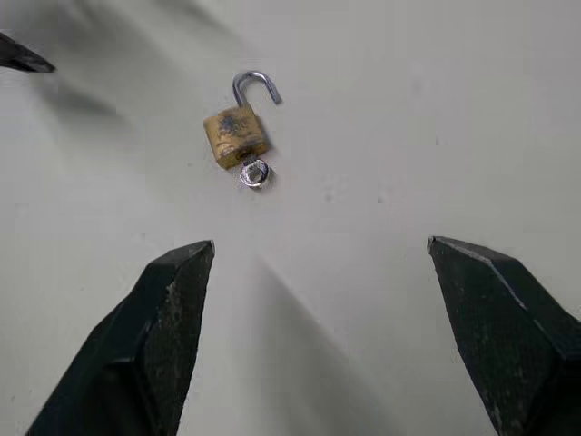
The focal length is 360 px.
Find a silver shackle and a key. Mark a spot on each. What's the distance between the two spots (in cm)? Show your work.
Silver shackle: at (252, 74), depth ≈ 17.9 cm
Key: at (254, 172), depth ≈ 16.0 cm
Offset in the image plane ≈ 5.2 cm
Depth offset = 17.9 - 16.0 = 1.9 cm
Distance = √(offset in the image plane² + depth offset²) = √(5.2² + 1.9²) = 5.5 cm
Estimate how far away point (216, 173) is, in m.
0.164
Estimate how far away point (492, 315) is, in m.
0.072
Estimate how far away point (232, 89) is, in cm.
17.9
